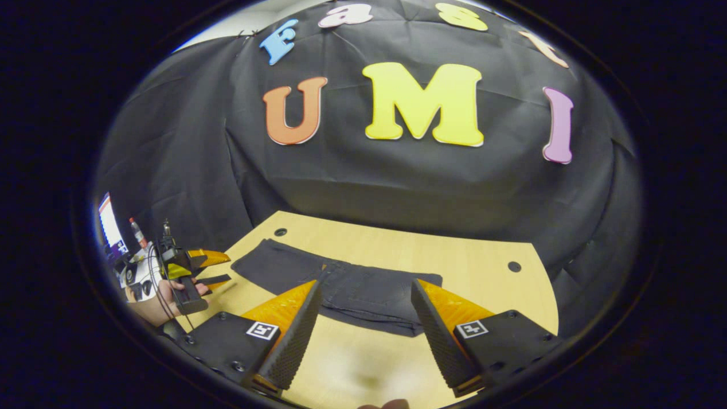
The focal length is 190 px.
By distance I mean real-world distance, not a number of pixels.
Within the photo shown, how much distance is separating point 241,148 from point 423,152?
785mm

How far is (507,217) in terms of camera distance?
48.8 centimetres

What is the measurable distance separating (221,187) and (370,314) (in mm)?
856

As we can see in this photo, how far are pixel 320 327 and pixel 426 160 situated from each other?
55.7cm

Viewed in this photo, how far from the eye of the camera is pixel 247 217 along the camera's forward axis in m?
0.84

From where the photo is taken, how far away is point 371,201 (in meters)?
0.63

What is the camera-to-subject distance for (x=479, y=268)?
1.396ft

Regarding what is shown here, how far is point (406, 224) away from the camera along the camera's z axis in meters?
0.63

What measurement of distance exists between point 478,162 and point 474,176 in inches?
1.89

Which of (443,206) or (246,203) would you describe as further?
(246,203)

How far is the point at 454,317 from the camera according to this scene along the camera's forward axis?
3.08 inches

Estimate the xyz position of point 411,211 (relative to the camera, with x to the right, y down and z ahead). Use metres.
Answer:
(0.160, 0.028, 0.596)

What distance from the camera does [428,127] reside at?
1.510 ft

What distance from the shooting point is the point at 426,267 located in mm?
466

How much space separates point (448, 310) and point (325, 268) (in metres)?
0.43

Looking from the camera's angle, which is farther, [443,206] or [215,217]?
[215,217]

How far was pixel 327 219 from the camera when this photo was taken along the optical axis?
746 mm

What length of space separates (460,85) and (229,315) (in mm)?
644

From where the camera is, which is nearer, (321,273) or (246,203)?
(321,273)

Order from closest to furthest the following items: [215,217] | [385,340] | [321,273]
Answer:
[385,340] → [321,273] → [215,217]

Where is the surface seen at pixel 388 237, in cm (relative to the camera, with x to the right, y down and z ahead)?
(8.4, 12.6, 60.5)

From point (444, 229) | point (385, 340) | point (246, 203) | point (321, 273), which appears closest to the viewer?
point (385, 340)

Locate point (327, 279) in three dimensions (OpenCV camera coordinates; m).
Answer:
(-0.092, 0.216, 0.428)
